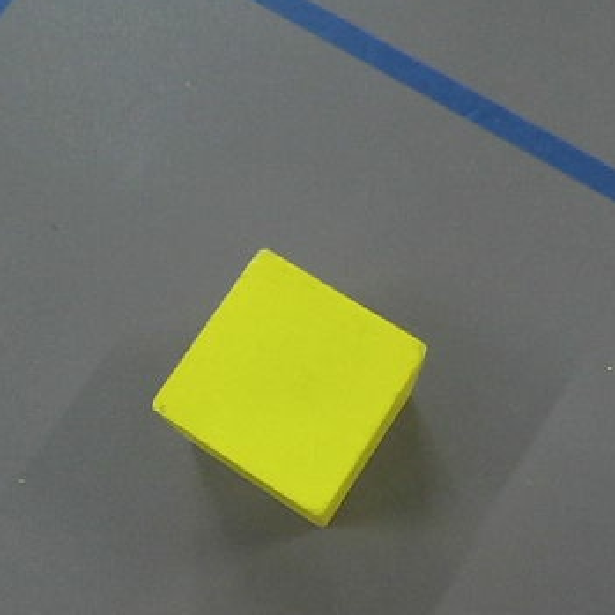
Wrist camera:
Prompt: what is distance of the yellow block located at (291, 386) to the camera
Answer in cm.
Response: 20

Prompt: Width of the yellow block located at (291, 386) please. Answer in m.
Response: 0.05

